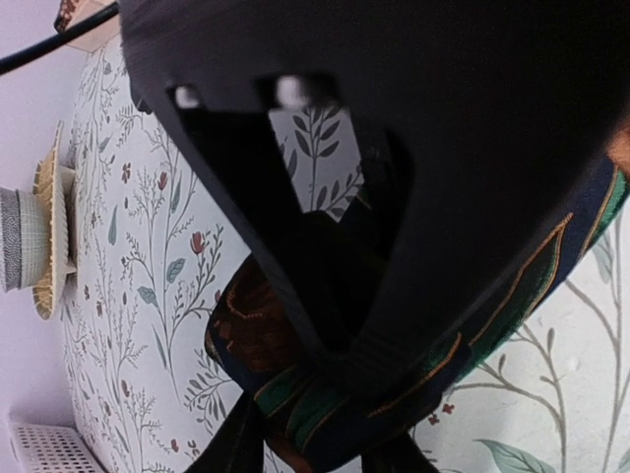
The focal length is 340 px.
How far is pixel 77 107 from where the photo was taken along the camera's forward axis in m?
0.34

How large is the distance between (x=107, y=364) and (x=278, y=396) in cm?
25.2

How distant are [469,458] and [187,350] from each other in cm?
14.7

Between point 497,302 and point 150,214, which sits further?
point 150,214

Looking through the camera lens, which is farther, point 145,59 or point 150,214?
point 150,214

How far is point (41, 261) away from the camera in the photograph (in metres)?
0.27

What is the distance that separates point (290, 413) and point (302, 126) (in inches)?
3.98

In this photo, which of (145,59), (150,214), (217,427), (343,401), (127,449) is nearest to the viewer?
(145,59)

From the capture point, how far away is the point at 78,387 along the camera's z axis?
0.32m

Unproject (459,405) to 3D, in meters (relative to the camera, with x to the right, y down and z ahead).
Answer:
(0.046, 0.055, 0.089)

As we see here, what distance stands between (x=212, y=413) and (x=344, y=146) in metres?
0.15

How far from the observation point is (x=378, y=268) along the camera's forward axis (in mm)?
80

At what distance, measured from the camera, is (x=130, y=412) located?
0.728 feet

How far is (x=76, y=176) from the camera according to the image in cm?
30.9

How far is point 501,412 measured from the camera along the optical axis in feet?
0.27

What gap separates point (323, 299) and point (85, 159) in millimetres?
344

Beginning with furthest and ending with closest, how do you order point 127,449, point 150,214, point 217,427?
point 127,449 → point 150,214 → point 217,427

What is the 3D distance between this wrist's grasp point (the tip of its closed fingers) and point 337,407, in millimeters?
27

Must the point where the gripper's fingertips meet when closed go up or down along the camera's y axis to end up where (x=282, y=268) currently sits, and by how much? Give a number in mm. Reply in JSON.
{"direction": "up", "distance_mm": 46}

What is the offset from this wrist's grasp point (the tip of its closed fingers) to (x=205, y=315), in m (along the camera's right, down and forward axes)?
(-0.054, -0.010, 0.066)

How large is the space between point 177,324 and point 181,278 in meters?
0.03

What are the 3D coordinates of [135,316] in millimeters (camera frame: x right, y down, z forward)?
(-123, 59, 207)

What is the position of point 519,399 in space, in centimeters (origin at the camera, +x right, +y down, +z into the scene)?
(6.2, 5.0, 7.9)

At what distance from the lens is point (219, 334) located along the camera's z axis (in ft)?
0.30

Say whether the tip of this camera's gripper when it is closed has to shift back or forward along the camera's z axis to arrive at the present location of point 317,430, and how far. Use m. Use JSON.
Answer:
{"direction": "back", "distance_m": 0.024}

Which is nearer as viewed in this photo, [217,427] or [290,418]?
[290,418]

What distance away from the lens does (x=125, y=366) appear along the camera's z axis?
0.726 ft
